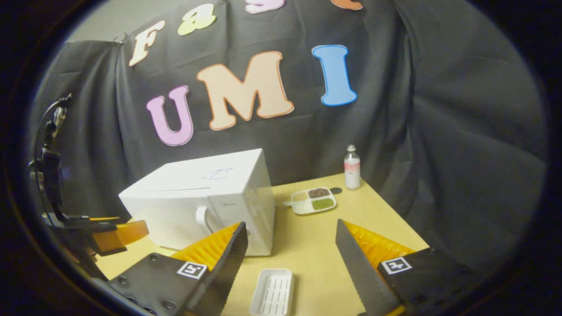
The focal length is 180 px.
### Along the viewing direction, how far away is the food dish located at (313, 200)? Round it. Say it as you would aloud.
sixty-one centimetres

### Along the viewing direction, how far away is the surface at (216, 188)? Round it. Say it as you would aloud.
thirty-three centimetres

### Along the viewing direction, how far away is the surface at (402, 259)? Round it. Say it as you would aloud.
six centimetres

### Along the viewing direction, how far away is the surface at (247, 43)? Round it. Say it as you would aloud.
fifty-eight centimetres

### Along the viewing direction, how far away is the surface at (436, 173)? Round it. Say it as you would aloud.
fifty-seven centimetres

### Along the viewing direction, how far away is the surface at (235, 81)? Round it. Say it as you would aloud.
sixty-four centimetres

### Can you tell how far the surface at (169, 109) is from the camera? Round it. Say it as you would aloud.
sixty-nine centimetres

